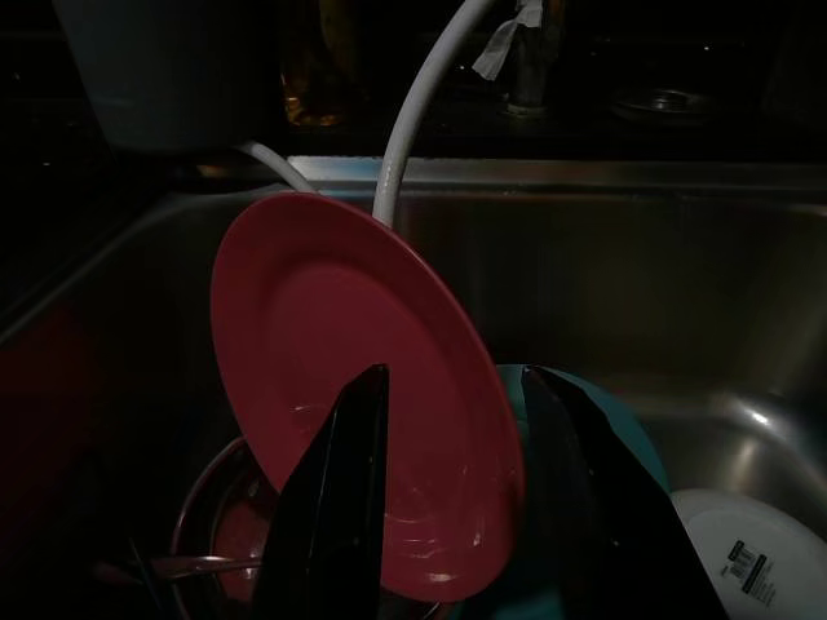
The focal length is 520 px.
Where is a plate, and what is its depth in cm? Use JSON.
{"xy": [337, 337], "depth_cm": 25.3}
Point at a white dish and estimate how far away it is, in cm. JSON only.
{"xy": [750, 548], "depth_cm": 31.2}
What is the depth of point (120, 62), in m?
0.314
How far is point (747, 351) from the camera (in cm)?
40.8
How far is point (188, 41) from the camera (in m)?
0.314
